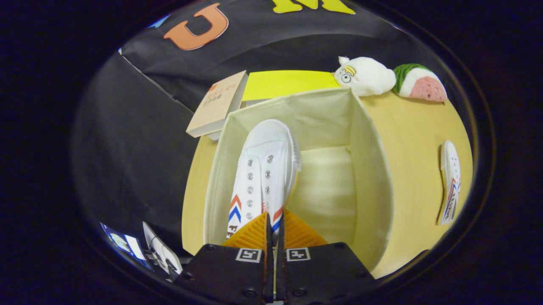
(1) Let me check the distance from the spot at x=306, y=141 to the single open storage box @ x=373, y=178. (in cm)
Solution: About 16.2 cm apart.
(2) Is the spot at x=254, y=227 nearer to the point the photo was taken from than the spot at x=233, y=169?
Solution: yes
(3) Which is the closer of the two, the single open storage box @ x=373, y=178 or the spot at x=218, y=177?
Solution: the single open storage box @ x=373, y=178
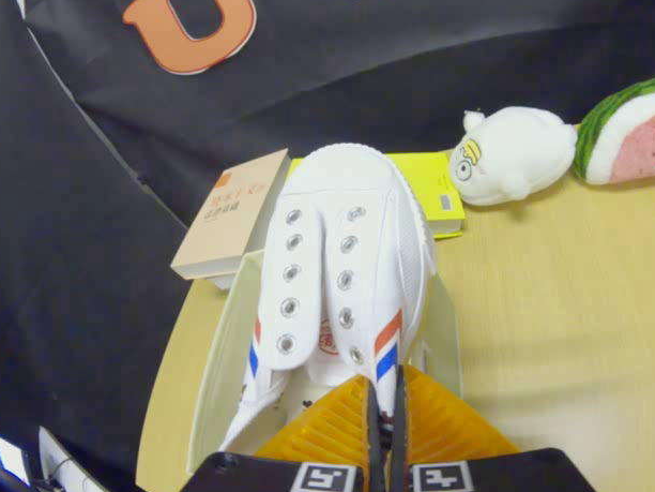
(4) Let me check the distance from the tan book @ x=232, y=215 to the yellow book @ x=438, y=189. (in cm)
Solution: About 30.6 cm apart.
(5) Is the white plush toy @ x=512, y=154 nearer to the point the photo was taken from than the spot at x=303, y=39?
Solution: yes
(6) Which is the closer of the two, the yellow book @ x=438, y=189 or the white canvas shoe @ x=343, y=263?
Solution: the white canvas shoe
